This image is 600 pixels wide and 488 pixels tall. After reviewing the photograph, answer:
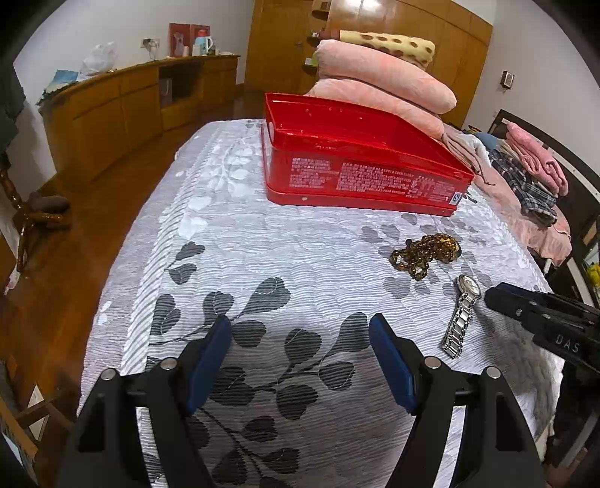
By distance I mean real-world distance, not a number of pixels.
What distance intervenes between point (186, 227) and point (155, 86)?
5.653 ft

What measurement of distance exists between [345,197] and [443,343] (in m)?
0.153

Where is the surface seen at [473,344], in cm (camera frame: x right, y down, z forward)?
(13.9, 7.1, 13.5)

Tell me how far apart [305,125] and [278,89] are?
361.5 centimetres

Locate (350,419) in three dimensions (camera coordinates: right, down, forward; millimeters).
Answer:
(26, 86, 97)

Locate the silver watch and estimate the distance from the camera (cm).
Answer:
(463, 313), 15.1 cm

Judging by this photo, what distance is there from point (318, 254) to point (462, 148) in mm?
1037

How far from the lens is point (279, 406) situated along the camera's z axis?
0.098 m

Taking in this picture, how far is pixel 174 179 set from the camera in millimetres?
213

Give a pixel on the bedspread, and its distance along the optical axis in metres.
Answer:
[300,240], 0.179 metres

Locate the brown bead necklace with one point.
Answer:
(425, 253)

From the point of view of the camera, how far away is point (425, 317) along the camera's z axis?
0.148 m

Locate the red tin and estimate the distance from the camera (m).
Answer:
[360, 164], 0.186 m

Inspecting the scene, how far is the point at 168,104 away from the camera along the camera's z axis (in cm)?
131.3

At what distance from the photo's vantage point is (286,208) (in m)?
0.204

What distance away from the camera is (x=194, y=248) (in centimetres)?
15.6

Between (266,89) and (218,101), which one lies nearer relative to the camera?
(218,101)

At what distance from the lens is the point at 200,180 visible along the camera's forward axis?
21.6cm

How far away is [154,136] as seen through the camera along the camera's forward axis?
1.290 m

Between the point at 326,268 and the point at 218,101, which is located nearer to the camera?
the point at 326,268

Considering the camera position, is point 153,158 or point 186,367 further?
point 153,158
